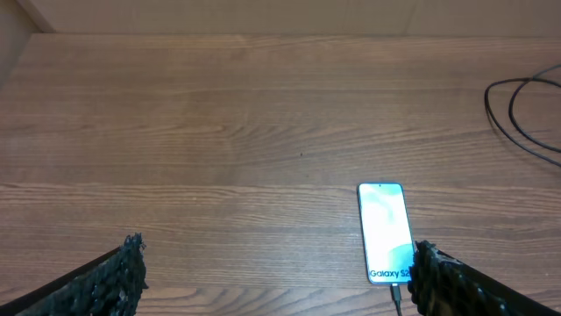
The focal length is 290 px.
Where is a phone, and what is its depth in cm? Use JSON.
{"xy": [387, 231], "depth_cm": 45.2}
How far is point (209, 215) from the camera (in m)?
0.469
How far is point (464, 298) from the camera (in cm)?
7.3
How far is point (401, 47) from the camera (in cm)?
64.7
